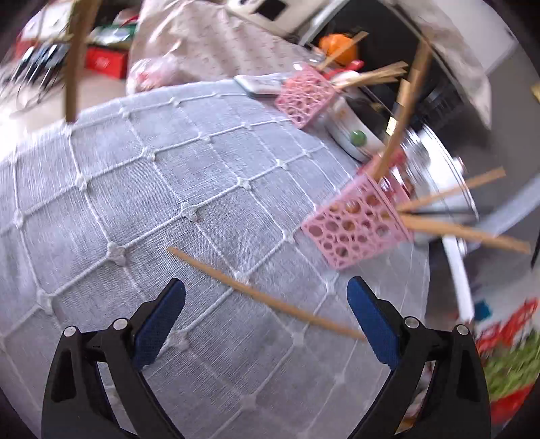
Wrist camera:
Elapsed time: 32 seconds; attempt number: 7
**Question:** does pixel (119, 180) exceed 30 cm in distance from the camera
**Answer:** No.

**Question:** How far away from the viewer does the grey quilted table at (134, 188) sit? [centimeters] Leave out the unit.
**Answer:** 14.4

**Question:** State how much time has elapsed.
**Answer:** The elapsed time is 32 seconds.

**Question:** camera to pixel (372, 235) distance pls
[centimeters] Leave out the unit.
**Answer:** 17.5

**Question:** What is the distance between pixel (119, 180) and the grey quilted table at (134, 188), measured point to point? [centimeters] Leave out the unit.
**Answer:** 1.7

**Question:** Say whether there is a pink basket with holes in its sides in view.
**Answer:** Yes, there is a pink basket with holes in its sides.

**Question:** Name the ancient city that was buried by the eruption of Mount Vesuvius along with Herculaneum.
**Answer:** Pompeii was buried by the eruption of Mount Vesuvius along with Herculaneum.

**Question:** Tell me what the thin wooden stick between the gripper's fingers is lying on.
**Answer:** The thin wooden stick is lying on the grey patterned cloth.

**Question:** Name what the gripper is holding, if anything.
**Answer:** Nothing, its jaws are open

